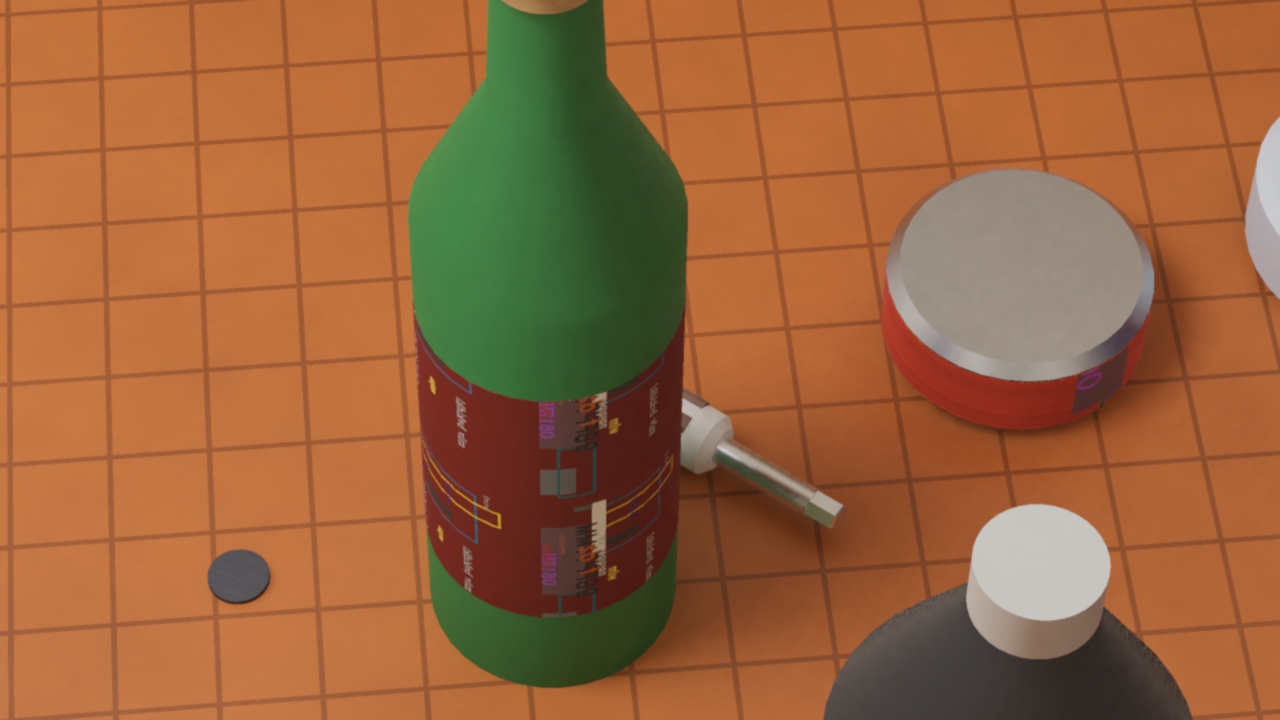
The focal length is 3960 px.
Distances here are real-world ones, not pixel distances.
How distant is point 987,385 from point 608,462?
0.571 feet

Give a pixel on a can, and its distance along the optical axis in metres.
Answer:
[1016,299], 1.245 metres

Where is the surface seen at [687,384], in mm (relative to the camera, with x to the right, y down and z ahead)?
(15, 8, 1268)

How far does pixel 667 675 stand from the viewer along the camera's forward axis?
3.949 feet

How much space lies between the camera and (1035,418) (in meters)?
1.248

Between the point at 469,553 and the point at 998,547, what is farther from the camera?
the point at 469,553

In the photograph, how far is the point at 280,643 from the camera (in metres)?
1.209

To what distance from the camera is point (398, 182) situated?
131.5 centimetres

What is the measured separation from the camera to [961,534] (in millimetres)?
1235

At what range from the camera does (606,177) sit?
1.034 m

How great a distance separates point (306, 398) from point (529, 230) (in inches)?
9.61

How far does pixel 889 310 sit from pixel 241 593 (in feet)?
0.733

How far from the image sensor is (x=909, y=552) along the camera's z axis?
1.231 meters

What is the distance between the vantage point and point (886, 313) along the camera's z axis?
1263 millimetres

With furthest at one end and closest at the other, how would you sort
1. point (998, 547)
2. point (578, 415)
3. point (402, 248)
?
1. point (402, 248)
2. point (578, 415)
3. point (998, 547)

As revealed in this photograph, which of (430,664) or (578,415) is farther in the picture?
(430,664)

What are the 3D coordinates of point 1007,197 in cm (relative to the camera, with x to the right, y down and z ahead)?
(11.8, -5.2, 126.9)

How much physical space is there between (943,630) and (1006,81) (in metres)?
0.487
